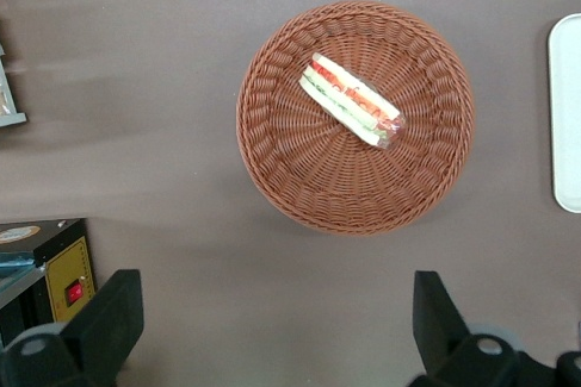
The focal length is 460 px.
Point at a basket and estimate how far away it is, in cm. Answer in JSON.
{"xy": [289, 172], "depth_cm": 62.6}
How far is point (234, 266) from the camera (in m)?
0.668
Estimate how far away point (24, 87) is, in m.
0.640
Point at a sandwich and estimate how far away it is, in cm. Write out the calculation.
Location: (351, 100)
Endpoints: (335, 118), (363, 83)
Span in the image = √((363 − 335)² + (118 − 83)²) = 45 px
Actual span ≈ 5.1 cm
Depth = focal length × actual span / span in the image = 460 × 5.1 / 45 = 52.1 cm
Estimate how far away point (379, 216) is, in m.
0.605
